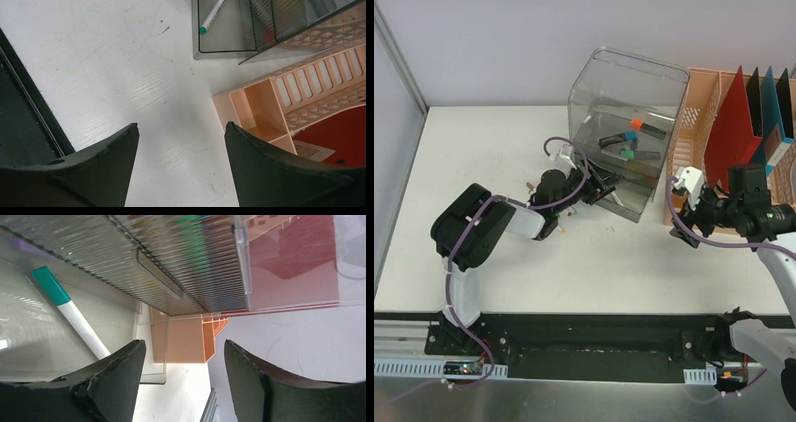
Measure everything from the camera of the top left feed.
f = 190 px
With respect to the fingers, the orange rack at (267, 108) is located on the right.
Projected onto the approach axis, the distance from the fingertips to the orange rack at (267, 108) comes to 3.8 in.
